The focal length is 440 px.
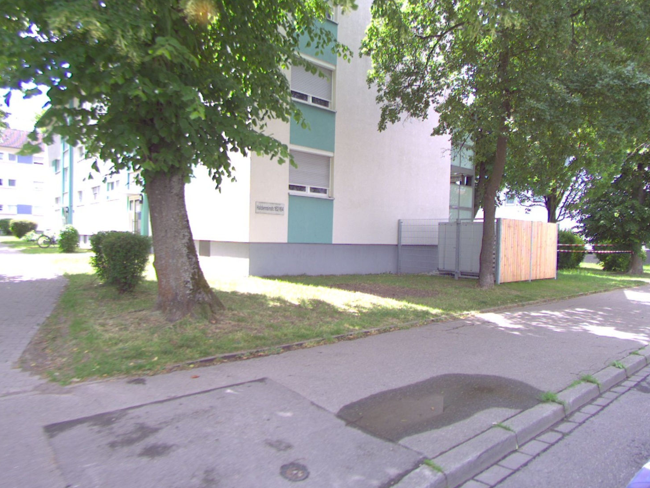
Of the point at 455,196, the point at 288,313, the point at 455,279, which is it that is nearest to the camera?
the point at 288,313

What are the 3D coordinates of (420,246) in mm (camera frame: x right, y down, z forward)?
(3641, 91, 17109)

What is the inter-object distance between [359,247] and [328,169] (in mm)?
2749

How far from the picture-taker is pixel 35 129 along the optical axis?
502 cm

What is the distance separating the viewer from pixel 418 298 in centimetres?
963

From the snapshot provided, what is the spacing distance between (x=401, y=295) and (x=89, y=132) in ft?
22.8

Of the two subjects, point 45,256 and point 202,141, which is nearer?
point 202,141

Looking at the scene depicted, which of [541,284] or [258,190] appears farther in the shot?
[541,284]

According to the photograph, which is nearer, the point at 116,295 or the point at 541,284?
the point at 116,295

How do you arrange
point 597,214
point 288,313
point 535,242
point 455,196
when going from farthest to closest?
point 597,214 > point 455,196 > point 535,242 > point 288,313

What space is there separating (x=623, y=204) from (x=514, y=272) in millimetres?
11333

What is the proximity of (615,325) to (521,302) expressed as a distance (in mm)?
2080

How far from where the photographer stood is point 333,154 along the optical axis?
1385 centimetres

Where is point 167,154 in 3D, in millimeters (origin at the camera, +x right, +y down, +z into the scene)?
(-1934, -1047, 5303)

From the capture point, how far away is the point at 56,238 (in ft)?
58.0

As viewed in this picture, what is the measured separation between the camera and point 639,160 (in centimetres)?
2060

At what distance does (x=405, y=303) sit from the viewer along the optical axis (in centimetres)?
888

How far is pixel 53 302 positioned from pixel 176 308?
3357 mm

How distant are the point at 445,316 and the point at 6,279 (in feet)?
31.9

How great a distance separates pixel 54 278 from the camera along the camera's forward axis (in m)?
10.5

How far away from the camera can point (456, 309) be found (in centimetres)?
863

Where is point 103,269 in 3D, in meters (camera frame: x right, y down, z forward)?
(-4.54, 0.50, 8.81)

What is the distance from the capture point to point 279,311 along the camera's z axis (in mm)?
7283
